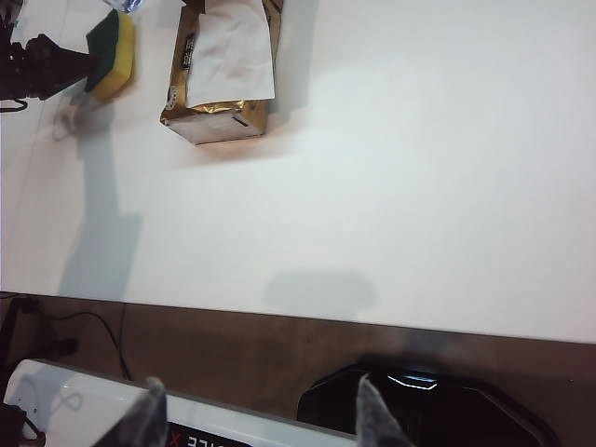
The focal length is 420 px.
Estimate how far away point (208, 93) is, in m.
0.398
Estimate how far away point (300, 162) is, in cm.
39.9
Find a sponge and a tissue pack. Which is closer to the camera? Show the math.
Sponge: at (111, 41), depth ~ 56.3 cm
Tissue pack: at (218, 74), depth ~ 39.9 cm
Compare the depths: 39.9 < 56.3
Answer: tissue pack
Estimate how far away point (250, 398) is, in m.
1.239
